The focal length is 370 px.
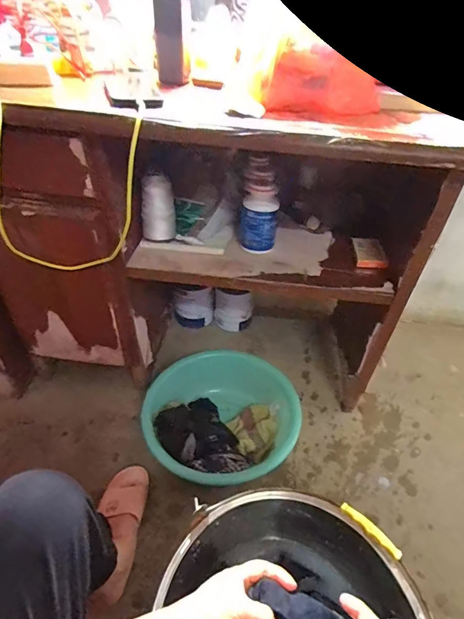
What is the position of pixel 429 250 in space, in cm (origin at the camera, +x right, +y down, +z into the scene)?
(34.1, -9.9, 63.2)

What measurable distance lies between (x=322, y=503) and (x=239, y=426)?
0.41 metres

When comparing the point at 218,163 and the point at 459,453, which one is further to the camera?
the point at 459,453

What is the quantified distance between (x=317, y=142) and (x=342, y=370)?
0.65 metres

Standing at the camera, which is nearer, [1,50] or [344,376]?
[1,50]

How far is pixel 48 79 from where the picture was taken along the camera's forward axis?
0.64 metres

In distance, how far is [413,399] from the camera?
100.0cm

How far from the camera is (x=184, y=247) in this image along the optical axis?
0.81 metres

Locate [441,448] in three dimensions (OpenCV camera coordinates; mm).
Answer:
(528, 351, 877)

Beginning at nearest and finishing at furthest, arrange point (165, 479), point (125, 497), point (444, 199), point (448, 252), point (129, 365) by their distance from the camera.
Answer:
point (444, 199) < point (125, 497) < point (165, 479) < point (129, 365) < point (448, 252)

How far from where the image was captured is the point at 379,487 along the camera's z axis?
800 millimetres

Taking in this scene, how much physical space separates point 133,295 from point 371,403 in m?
0.69

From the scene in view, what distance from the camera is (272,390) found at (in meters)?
0.89

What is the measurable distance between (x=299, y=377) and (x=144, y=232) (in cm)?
56.7

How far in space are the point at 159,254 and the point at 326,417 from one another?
58.4 centimetres

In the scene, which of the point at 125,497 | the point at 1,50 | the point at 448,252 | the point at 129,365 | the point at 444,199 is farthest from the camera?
the point at 448,252

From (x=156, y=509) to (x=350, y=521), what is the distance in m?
0.46

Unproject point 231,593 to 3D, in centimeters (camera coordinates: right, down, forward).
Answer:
(0.0, 28.7, 34.4)

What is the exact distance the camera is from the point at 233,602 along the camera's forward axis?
0.34m

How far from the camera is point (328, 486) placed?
80.5cm

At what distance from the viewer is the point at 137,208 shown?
776mm

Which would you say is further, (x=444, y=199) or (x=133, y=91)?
(x=133, y=91)

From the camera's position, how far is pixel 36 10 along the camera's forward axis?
0.64m
